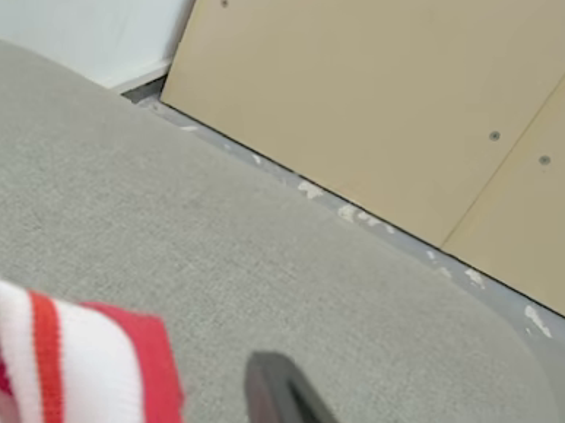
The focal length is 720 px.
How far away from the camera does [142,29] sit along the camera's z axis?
1192 millimetres

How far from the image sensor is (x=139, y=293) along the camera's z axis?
0.360 metres

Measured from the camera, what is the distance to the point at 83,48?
3.435 feet

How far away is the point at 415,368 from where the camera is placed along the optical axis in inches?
16.25

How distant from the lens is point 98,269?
36.3 centimetres

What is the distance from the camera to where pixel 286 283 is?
0.427 metres
